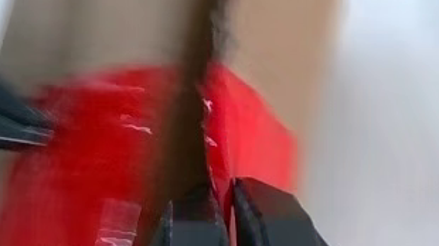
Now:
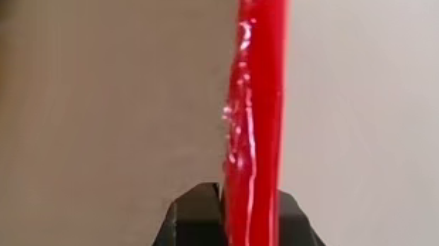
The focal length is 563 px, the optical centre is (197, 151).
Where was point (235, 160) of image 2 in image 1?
moved
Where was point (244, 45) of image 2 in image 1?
moved
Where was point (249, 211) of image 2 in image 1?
moved
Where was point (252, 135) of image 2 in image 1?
moved
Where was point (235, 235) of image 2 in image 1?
on the gripper
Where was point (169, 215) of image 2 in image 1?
on the gripper
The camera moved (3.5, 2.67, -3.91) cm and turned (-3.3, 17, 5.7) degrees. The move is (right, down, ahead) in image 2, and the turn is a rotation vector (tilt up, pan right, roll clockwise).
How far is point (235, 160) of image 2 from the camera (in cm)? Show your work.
In image 1: it moved, so can't triangulate
Estimated depth ≈ 6.4 cm
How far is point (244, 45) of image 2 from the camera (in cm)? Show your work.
In image 1: it moved, so can't triangulate
Estimated depth ≈ 6.3 cm
